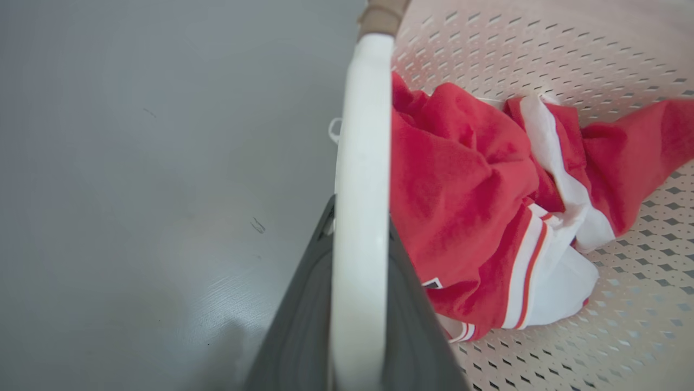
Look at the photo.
the spot at [466, 306] depth (millimeters):
162
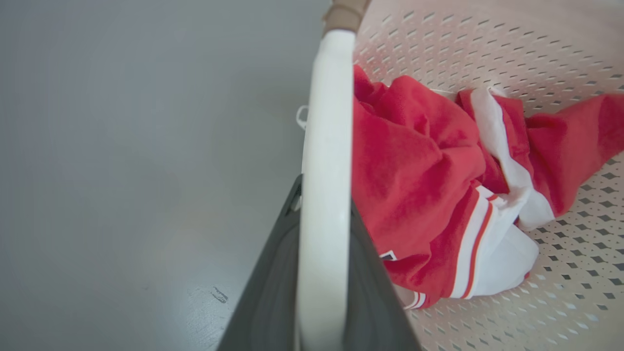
the spot at [450, 237] depth (millimeters):
158
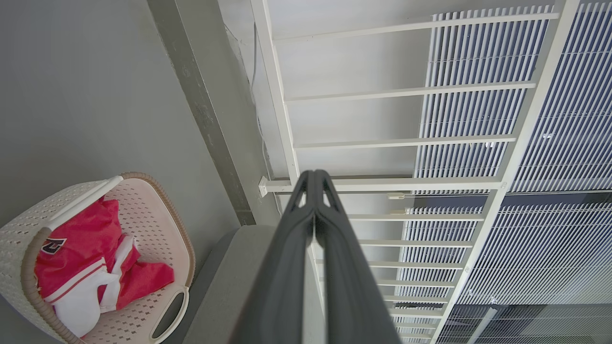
the spot at [434, 221] depth (millimeters):
1094
